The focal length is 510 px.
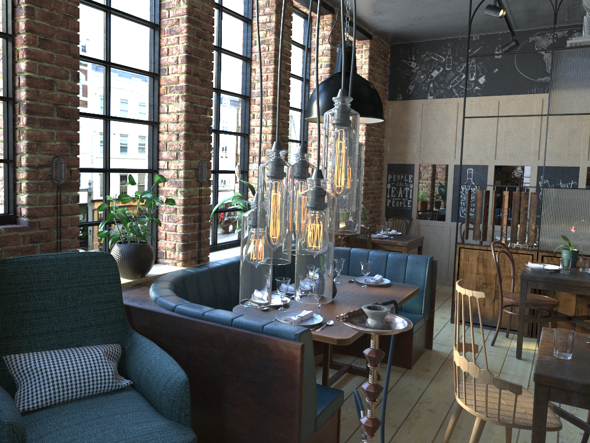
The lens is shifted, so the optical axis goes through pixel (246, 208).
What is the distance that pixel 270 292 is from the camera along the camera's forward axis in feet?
3.99

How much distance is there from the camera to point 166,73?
11.8ft

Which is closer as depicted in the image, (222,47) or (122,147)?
(122,147)

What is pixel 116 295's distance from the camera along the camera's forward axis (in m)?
2.59

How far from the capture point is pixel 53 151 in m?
2.64

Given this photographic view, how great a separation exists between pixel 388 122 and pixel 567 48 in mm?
2791

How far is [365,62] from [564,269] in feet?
11.5

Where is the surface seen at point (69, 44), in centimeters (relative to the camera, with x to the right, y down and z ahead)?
(-94, -87, 270)

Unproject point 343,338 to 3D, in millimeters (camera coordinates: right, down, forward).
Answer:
(507, 679, 2647)

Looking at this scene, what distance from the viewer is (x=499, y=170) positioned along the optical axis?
6.48 meters

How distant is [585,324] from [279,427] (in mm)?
3262

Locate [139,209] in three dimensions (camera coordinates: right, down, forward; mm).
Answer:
(-764, 5, 3604)

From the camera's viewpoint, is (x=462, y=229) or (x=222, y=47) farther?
(x=462, y=229)

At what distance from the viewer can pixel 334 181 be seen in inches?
43.2

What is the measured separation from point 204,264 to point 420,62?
4.84 m

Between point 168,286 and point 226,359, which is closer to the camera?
point 226,359

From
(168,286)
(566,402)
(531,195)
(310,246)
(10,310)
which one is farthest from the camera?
(531,195)

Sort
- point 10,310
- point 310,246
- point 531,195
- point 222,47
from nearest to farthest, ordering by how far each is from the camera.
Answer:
1. point 310,246
2. point 10,310
3. point 222,47
4. point 531,195

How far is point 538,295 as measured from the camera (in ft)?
15.1

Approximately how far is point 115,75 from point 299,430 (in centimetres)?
242

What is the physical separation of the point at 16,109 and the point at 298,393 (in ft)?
6.33

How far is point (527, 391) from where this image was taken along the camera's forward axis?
2.57 m

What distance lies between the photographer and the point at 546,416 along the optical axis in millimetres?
2088
